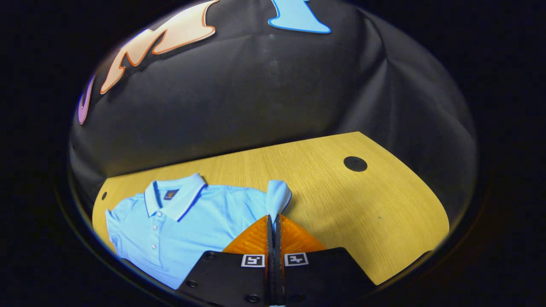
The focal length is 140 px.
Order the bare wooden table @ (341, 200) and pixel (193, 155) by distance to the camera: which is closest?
bare wooden table @ (341, 200)

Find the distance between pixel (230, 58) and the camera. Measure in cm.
19.0

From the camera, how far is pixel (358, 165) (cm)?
24.5

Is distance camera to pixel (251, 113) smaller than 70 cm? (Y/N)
Y

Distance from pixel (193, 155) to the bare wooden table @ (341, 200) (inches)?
13.7

